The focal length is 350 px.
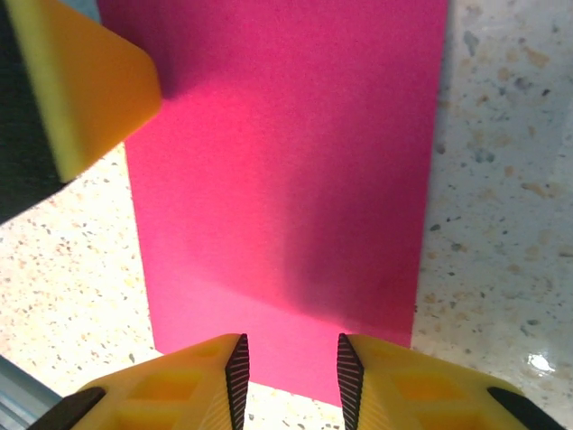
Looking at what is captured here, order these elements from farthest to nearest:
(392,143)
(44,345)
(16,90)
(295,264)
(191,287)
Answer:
(44,345), (191,287), (295,264), (392,143), (16,90)

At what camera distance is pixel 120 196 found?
0.128m

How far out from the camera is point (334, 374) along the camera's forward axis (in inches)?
4.30

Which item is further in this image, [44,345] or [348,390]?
[44,345]

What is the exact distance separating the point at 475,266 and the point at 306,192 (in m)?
0.045

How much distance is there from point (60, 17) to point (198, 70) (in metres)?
0.037

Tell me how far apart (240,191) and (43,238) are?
11.3 cm

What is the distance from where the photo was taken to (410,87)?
2.98 inches

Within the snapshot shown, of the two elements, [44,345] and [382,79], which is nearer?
[382,79]

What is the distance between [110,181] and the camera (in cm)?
12.7

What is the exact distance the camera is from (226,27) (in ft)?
0.294

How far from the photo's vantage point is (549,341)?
3.12 inches

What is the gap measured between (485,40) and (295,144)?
4.6cm

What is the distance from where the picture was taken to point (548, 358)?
3.16 inches

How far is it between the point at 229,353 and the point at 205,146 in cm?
5.9

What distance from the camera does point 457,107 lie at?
0.241 feet

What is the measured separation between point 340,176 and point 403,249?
0.024 metres

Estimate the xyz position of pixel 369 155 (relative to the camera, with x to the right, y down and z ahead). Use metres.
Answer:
(0.020, -0.014, 0.084)

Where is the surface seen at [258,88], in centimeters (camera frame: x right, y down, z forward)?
(-0.7, -3.3, 9.1)

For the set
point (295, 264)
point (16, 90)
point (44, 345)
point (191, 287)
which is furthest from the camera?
point (44, 345)

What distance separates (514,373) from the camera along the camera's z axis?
0.278 feet

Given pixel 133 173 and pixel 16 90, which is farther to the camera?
pixel 133 173

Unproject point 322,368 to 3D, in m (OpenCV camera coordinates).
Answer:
(0.011, 0.048, 0.111)
